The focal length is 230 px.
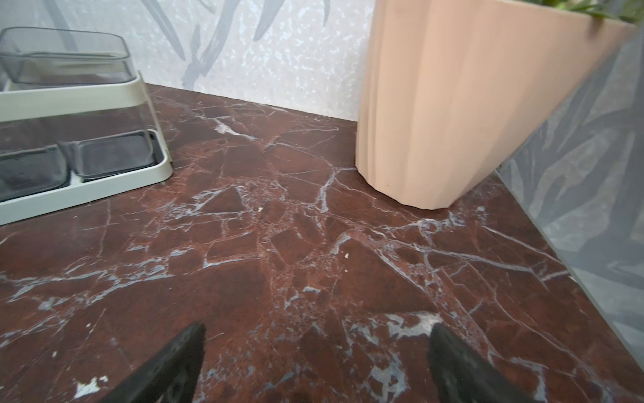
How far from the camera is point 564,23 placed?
13.5 centimetres

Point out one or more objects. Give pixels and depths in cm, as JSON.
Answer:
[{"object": "peach plant pot", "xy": [453, 105], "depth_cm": 18.3}]

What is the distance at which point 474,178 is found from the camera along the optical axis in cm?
23.9

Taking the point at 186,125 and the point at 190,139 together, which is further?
the point at 186,125

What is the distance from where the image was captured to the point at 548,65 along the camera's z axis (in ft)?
0.50

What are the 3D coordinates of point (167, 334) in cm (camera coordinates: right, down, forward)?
(-10.3, 8.6, 15.9)

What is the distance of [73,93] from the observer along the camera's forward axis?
6.85 inches

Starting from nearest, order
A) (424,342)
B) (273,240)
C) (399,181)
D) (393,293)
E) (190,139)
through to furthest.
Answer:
1. (424,342)
2. (393,293)
3. (273,240)
4. (399,181)
5. (190,139)

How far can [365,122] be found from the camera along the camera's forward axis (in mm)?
260

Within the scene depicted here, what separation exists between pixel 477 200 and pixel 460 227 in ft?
0.23

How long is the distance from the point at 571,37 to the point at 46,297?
1.278 ft

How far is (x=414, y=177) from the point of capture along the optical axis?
24.4 cm

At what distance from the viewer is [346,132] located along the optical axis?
0.39 m

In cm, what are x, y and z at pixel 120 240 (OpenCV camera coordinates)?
(-17.2, 3.1, 20.1)

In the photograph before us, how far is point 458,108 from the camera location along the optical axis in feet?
0.60

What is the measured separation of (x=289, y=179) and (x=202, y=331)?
8.19 inches

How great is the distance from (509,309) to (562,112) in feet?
1.10
